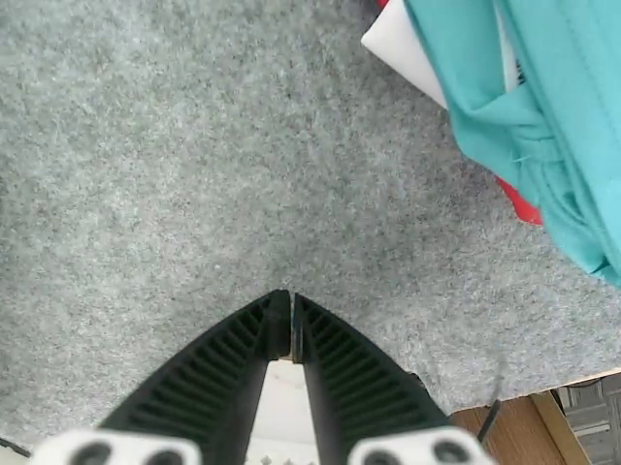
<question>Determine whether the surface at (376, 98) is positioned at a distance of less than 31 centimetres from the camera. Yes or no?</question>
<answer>yes</answer>
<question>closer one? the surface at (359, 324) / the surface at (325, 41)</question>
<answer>surface at (325, 41)</answer>
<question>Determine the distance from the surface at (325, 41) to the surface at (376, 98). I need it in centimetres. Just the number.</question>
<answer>3.0</answer>
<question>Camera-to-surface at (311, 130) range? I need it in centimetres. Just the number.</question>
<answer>18.5</answer>
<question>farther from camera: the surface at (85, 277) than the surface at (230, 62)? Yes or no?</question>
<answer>yes</answer>
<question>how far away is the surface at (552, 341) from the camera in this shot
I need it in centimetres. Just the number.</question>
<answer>22.7</answer>
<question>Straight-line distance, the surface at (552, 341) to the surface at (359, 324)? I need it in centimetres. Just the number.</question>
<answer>10.0</answer>
